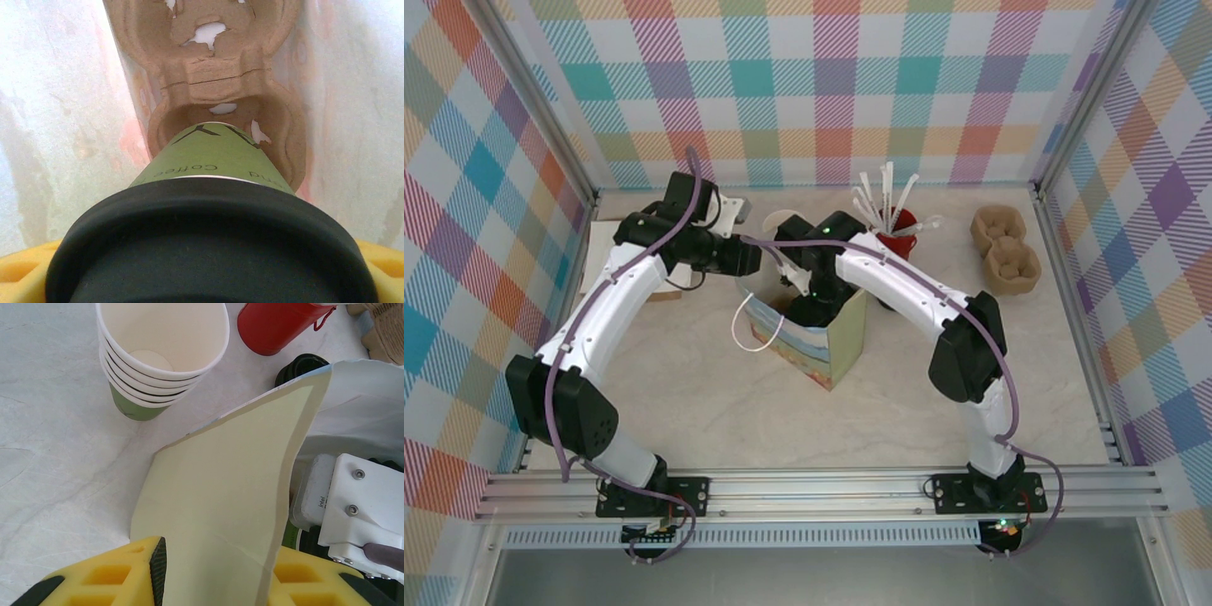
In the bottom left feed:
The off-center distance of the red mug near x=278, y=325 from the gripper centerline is 10.8 centimetres right.
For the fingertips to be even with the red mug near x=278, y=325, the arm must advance 30.9 centimetres.
